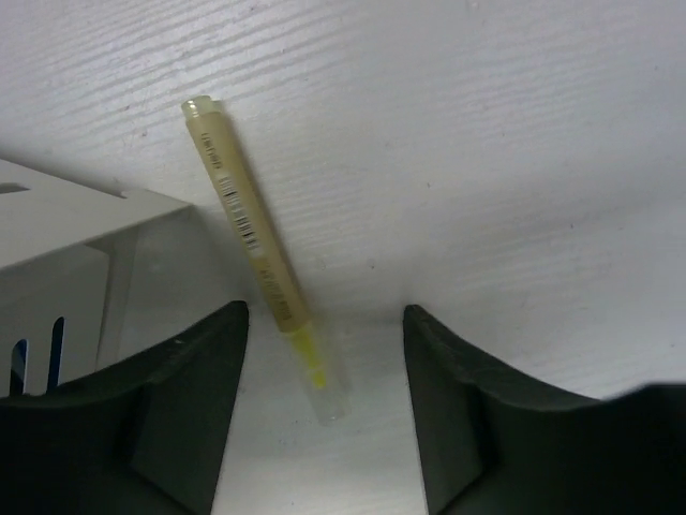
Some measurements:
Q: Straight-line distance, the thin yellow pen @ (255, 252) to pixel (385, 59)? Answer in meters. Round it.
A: 0.07
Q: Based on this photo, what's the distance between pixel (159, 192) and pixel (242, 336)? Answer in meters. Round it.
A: 0.06
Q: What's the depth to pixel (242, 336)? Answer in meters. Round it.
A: 0.14
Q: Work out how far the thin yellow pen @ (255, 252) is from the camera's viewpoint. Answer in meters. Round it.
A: 0.14
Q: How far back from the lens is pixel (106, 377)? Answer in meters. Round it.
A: 0.08
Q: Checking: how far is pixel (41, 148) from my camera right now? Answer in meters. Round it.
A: 0.14
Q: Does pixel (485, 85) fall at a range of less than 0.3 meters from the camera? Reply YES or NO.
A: YES.
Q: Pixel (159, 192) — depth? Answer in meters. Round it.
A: 0.14
